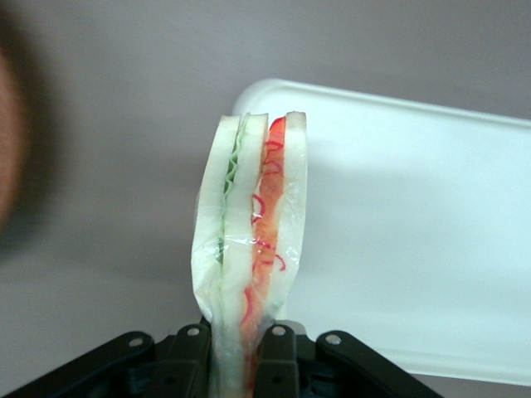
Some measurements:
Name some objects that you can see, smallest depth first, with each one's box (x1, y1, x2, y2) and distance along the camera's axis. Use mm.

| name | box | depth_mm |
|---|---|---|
| brown round object | [0, 48, 26, 228] | 242 |
| white plastic tray | [234, 80, 531, 386] | 306 |

